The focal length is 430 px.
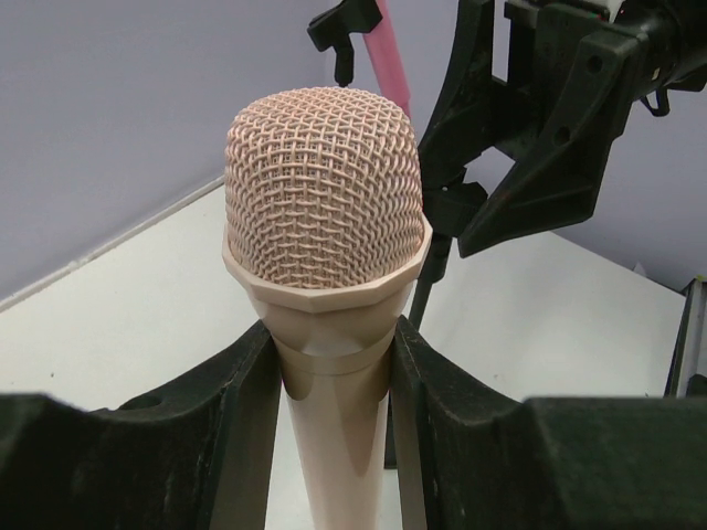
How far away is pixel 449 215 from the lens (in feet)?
0.85

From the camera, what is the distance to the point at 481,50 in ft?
0.82

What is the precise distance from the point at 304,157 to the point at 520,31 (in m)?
0.23

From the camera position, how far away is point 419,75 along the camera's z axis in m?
0.75

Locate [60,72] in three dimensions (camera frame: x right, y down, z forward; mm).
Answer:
(-325, -217, 469)

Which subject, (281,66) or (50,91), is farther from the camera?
(281,66)

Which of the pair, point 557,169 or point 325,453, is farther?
point 557,169

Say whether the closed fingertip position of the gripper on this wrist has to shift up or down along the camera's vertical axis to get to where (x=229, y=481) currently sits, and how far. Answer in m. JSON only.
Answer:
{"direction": "down", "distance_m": 0.020}

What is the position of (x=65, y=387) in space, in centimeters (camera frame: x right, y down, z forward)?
(-31.7, 12.7, 46.7)

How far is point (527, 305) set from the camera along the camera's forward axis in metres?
0.61

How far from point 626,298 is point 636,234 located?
0.401 ft

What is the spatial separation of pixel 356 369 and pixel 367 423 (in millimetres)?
28

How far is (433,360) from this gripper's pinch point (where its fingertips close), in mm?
55

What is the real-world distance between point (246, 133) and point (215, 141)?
682 mm

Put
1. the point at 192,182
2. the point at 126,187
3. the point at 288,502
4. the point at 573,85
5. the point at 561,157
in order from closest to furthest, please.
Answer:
the point at 573,85 < the point at 561,157 < the point at 288,502 < the point at 126,187 < the point at 192,182

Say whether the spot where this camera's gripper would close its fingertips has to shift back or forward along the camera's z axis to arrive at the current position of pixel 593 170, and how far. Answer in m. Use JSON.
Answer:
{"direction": "forward", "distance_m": 0.077}

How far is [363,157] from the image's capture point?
0.09 m

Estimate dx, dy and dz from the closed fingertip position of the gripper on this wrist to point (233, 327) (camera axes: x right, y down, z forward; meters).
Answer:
(-0.147, 0.053, 0.391)

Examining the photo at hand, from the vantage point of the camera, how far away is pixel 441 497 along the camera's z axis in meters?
0.06

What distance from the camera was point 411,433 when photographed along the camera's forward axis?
80mm

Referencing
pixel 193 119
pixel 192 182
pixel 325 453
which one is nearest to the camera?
pixel 325 453

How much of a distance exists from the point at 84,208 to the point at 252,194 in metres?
0.60

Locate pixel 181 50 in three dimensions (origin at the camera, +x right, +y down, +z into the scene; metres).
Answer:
(-0.235, -0.296, 0.576)

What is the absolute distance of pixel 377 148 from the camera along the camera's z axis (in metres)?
0.09

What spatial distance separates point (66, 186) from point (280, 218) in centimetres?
57.6

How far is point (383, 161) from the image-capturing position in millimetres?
88

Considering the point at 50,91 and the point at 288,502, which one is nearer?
the point at 288,502
